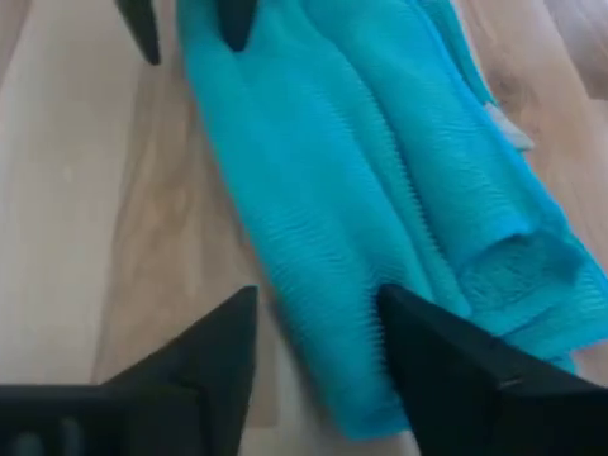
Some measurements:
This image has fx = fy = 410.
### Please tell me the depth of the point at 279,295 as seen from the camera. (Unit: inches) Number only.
4.6

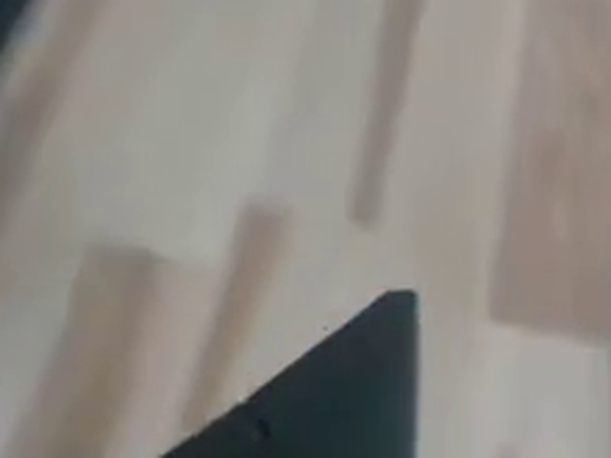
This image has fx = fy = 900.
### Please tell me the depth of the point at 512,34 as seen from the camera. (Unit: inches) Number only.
14.5

